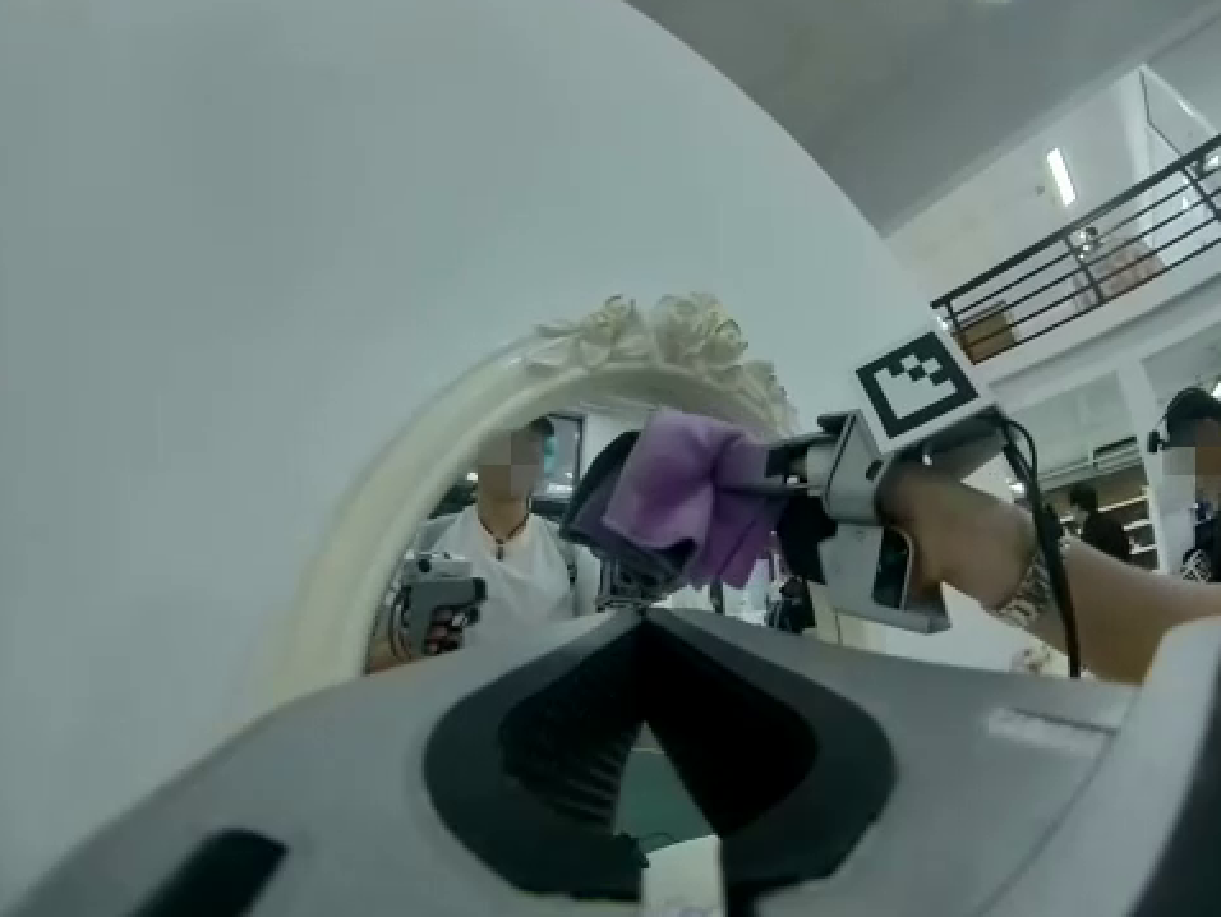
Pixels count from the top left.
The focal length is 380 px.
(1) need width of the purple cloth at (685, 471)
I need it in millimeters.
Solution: 117 mm.
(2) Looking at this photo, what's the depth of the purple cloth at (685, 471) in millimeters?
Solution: 292 mm.
